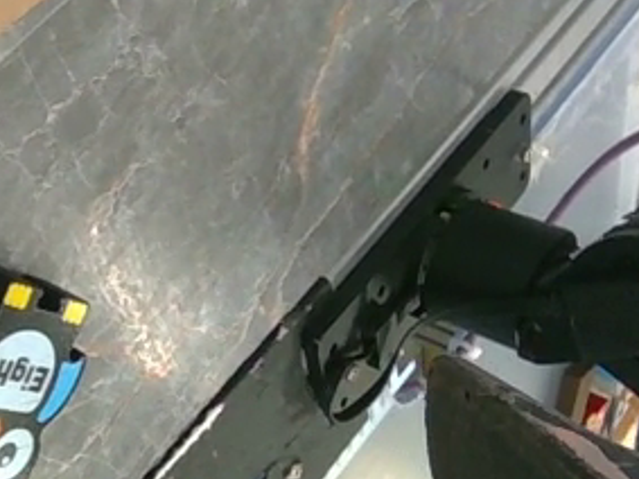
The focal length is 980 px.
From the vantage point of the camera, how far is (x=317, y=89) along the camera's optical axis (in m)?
0.388

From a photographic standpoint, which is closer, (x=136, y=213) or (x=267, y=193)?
(x=136, y=213)

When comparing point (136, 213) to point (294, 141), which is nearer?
point (136, 213)

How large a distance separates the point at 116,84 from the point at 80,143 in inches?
0.86

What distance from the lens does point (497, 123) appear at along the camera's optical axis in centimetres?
52.9

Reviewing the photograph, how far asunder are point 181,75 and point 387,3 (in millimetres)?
125

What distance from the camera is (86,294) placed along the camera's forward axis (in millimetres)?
312

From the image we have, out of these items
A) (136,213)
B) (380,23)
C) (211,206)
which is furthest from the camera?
(380,23)

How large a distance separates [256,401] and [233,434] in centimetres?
1.9

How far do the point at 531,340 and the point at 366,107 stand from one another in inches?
5.08

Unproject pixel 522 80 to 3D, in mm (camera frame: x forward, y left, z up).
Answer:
(557, -107, 86)

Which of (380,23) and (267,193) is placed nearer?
(267,193)

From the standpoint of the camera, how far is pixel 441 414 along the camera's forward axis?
139 mm

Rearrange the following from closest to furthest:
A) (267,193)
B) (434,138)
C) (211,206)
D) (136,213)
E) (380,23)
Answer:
(136,213) → (211,206) → (267,193) → (380,23) → (434,138)

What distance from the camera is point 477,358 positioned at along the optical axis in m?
0.600

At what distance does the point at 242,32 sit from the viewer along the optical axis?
338mm

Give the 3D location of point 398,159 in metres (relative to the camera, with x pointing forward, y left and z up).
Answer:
(0.466, -0.034, 0.037)

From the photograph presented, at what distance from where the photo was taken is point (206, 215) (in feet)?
1.160

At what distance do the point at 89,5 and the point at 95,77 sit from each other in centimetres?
2.2

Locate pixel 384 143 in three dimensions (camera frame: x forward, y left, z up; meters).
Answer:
(0.448, -0.027, 0.043)

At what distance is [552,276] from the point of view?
45.9 centimetres

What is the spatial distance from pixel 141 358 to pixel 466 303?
0.186 m

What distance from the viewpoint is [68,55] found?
273 millimetres
